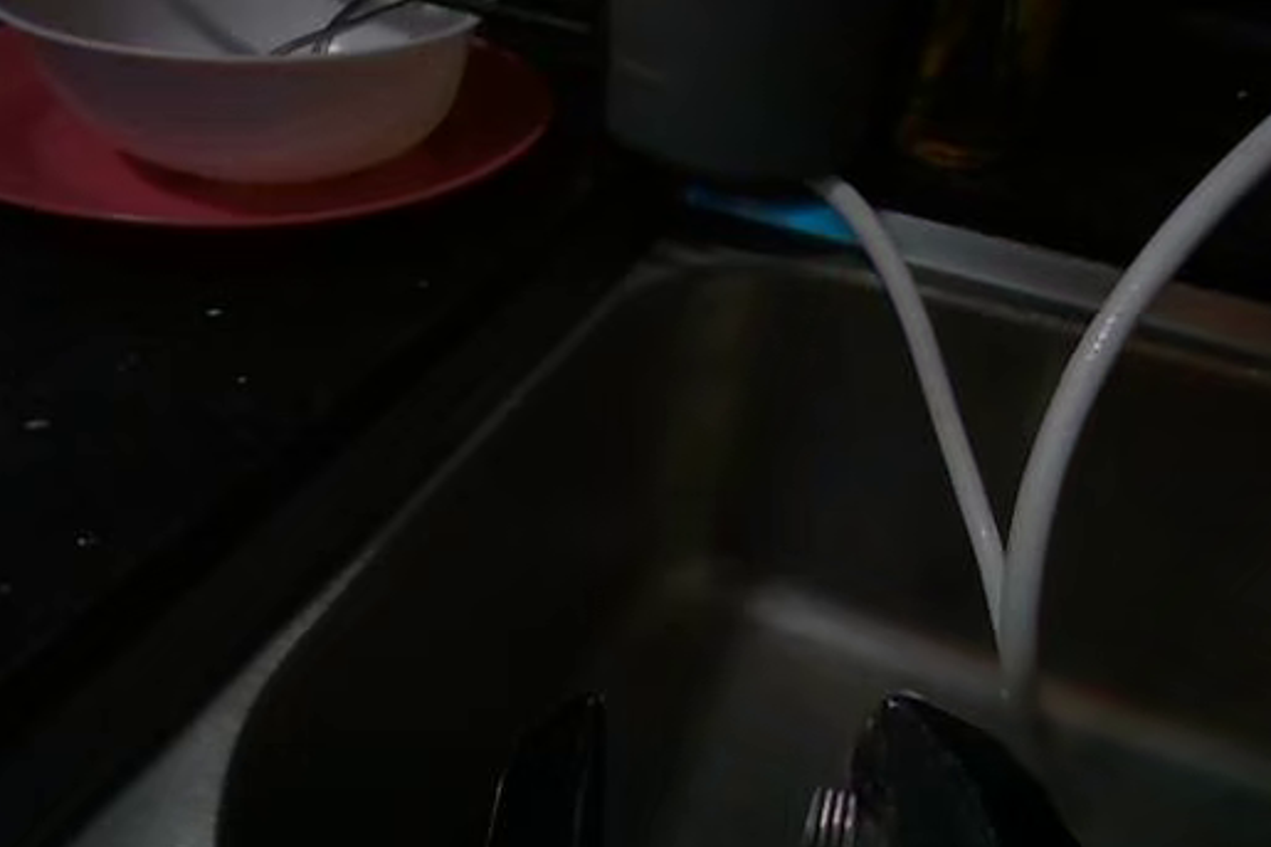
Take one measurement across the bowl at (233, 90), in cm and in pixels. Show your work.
True size: about 12.0 cm
Opposite edges: (55, 90), (455, 90)
Apparent size = 455 - 55 = 400 px
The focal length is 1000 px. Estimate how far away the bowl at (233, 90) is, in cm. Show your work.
Depth = focal length * true size / apparent size = 1000 * 12.0 / 400 = 30.0 cm
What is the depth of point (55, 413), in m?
0.244
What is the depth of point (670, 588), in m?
0.489
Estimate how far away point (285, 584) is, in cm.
24.5
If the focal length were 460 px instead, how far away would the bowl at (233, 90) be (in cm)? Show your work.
Depth = focal length * true size / apparent size = 460 * 12.0 / 400 = 13.8 cm
